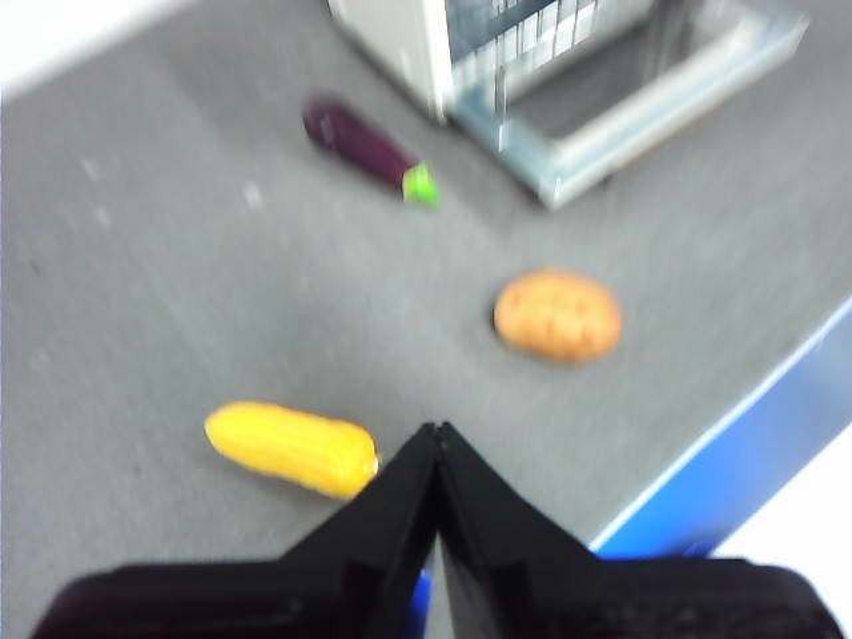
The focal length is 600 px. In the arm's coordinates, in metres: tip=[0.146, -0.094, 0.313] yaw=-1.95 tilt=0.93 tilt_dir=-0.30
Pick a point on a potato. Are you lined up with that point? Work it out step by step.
Potato: pixel (557, 316)
Going straight down, the gripper lands at: (495, 629)
Offset right in the image ~ 0.058 m
Offset up in the image ~ 0.194 m
Image right, in the arm's axes = (cos(yaw), sin(yaw)) = (cos(-1.95), sin(-1.95)) = (-0.370, -0.929)
Image up, in the arm's axes = (-sin(yaw), cos(yaw)) = (0.929, -0.370)
Move = offset right * image right + offset up * image up = 0.058 * (-0.370, -0.929) + 0.194 * (0.929, -0.370) = (0.159, -0.126) m
Goal = tip + move = (0.146, -0.094) + (0.159, -0.126) = (0.305, -0.220) m
Length of the move = sqrt(0.159**2 + (-0.126)**2) = 0.203 m
Lined up (within 0.02 m)? 0.203 >= 0.02, so no
